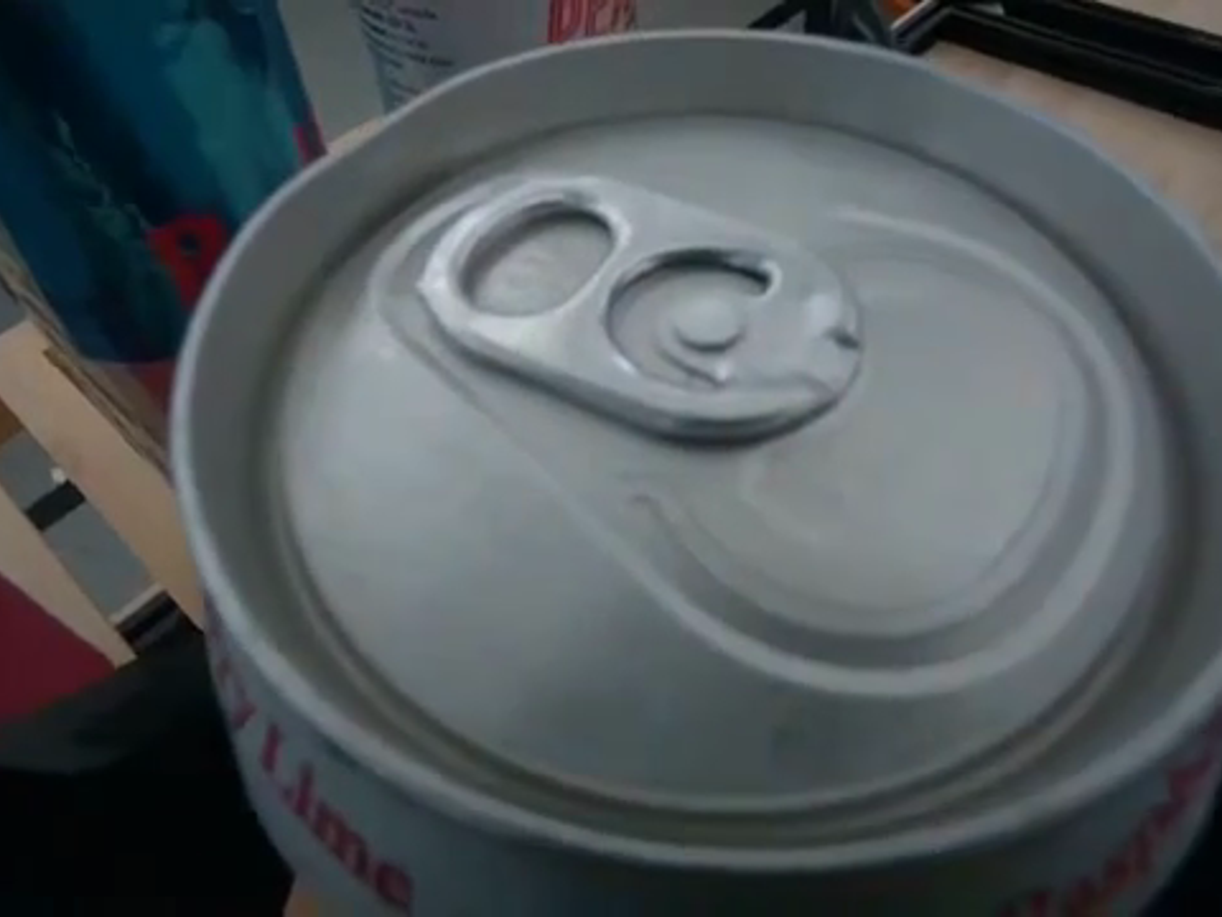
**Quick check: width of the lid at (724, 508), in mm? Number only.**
78

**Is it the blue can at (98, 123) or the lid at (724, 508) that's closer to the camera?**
lid

